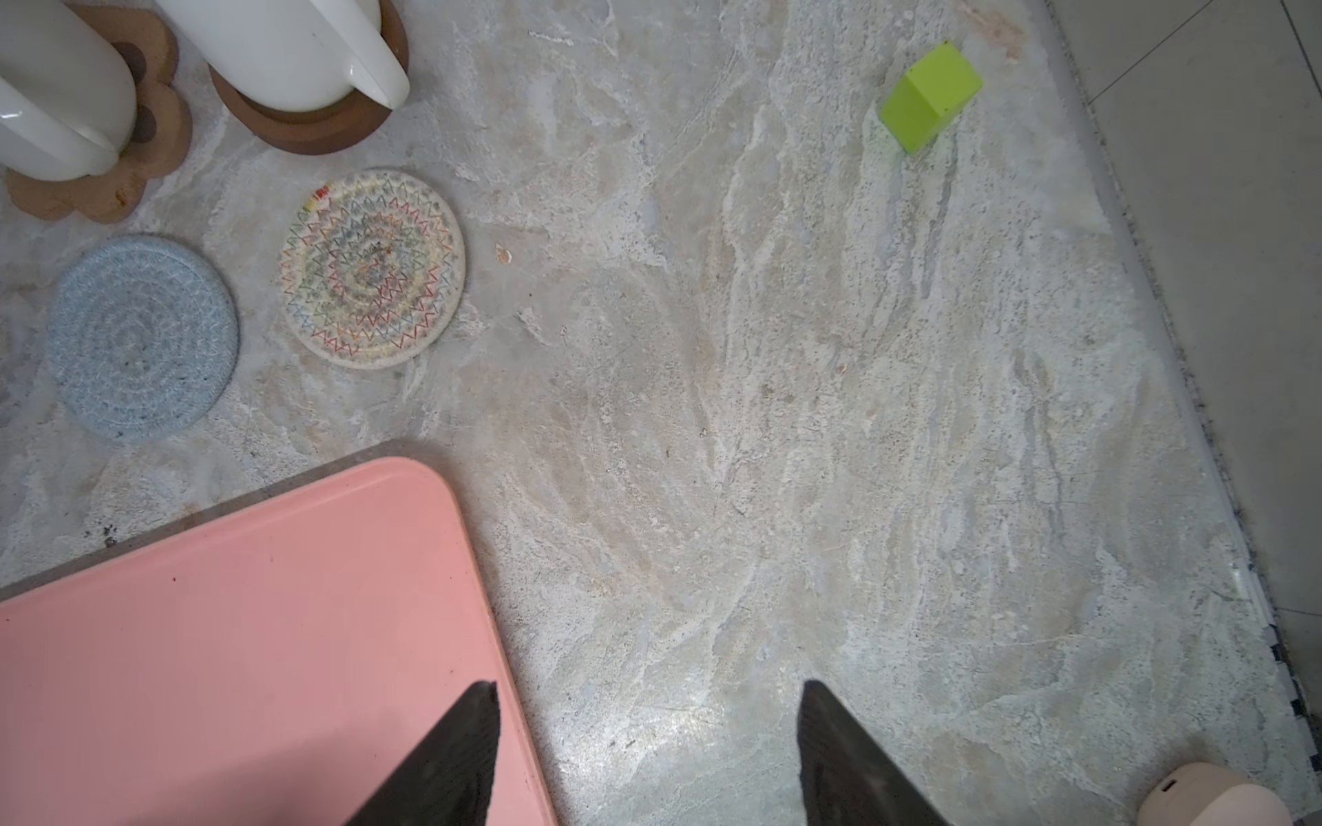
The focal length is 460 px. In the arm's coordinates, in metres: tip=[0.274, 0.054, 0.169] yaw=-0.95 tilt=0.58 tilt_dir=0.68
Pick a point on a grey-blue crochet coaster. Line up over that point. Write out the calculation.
Grey-blue crochet coaster: pixel (144, 325)
Spot straight below the gripper: (643, 578)
Error right in the image ≈ -0.277 m
Error up in the image ≈ 0.132 m
Image right, in the arm's axes = (cos(yaw), sin(yaw)) = (cos(-0.95), sin(-0.95)) = (0.582, -0.813)
Image up, in the arm's axes = (-sin(yaw), cos(yaw)) = (0.813, 0.582)
Move = error right · image right + error up · image up = -0.277 · (0.582, -0.813) + 0.132 · (0.813, 0.582) = (-0.054, 0.302) m
Goal = tip + move = (0.274, 0.054) + (-0.054, 0.302) = (0.220, 0.356) m
Distance to move = √((-0.054)² + 0.302²) = 0.307 m
Already lined up (within 0.02 m)? 0.307 ≥ 0.02, so no
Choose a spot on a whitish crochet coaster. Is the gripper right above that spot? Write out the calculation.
Whitish crochet coaster: pixel (374, 245)
Spot straight below the gripper: (643, 578)
Error right in the image ≈ -0.151 m
Error up in the image ≈ 0.173 m
Image right, in the arm's axes = (cos(yaw), sin(yaw)) = (cos(-0.95), sin(-0.95)) = (0.582, -0.813)
Image up, in the arm's axes = (-sin(yaw), cos(yaw)) = (0.813, 0.582)
Move = error right · image right + error up · image up = -0.151 · (0.582, -0.813) + 0.173 · (0.813, 0.582) = (0.053, 0.223) m
Goal = tip + move = (0.274, 0.054) + (0.053, 0.223) = (0.327, 0.277) m
Distance to move = √(0.053² + 0.223²) = 0.229 m
Lined up (within 0.02 m)? 0.229 ≥ 0.02, so no
